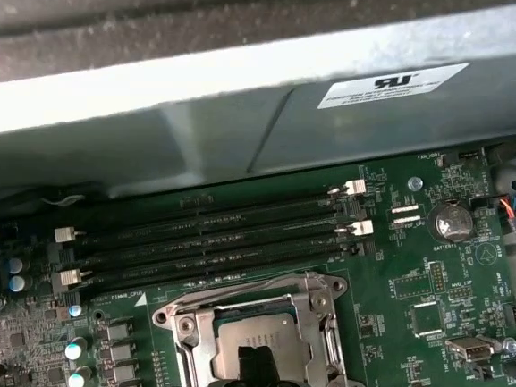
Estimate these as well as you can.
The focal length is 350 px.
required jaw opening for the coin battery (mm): 22
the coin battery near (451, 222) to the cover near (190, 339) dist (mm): 150
